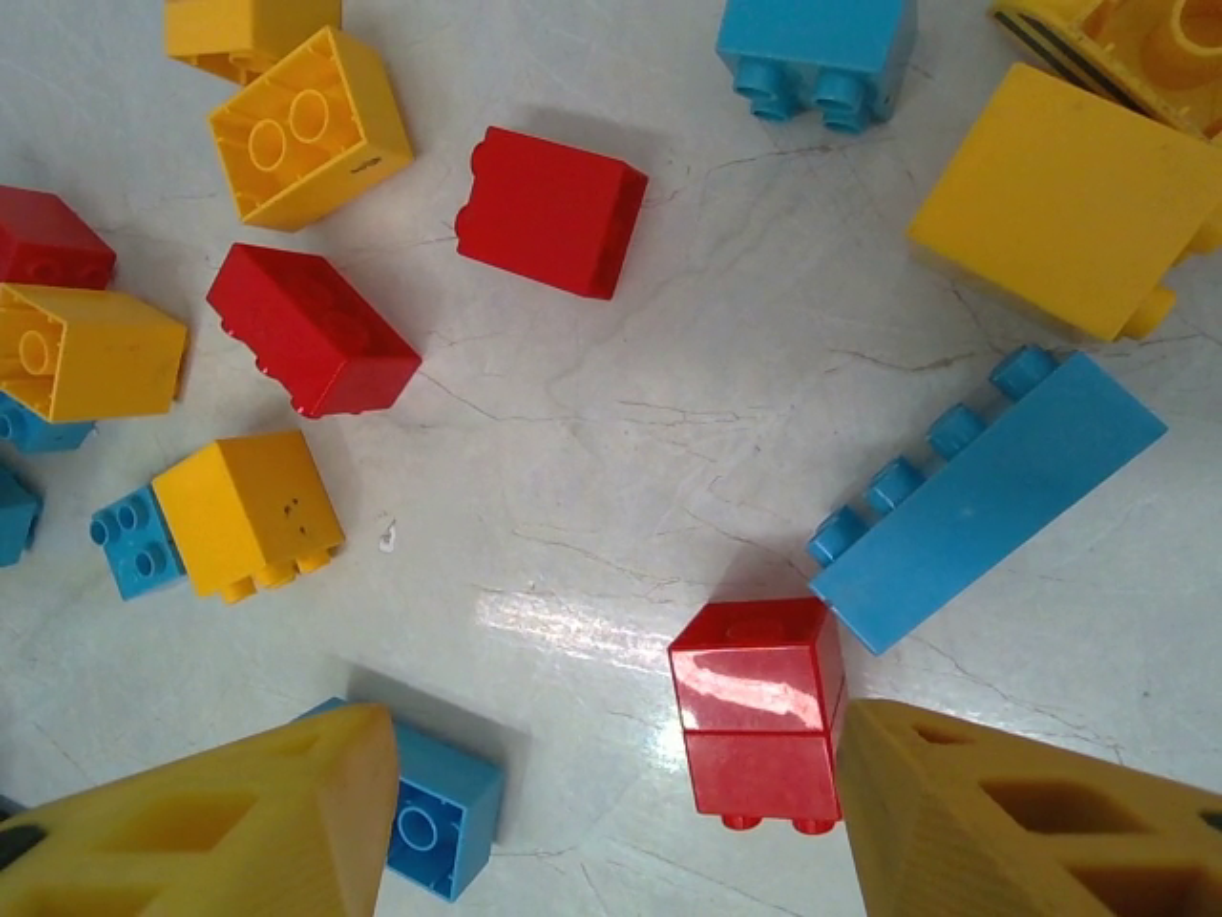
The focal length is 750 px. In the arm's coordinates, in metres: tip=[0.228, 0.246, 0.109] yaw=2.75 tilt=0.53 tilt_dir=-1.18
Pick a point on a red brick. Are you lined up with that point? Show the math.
Red brick: pixel (758, 707)
Spot straight below the gripper: (766, 570)
Gap right in the image ≈ 0.005 m
Gap up in the image ≈ -0.022 m
Image right, in the arm's axes = (cos(yaw), sin(yaw)) = (cos(2.75), sin(2.75)) = (-0.924, 0.382)
Image up, in the arm's axes = (-sin(yaw), cos(yaw)) = (-0.382, -0.924)
Move = gap right · image right + gap up · image up = 0.005 · (-0.924, 0.382) + (-0.022) · (-0.382, -0.924) = (0.004, 0.022) m
Target = tip + move = (0.228, 0.246) + (0.004, 0.022) = (0.232, 0.268) m
Distance to move = √(0.004² + 0.022²) = 0.022 m
Lined up (within 0.02 m)? 0.022 ≥ 0.02, so no
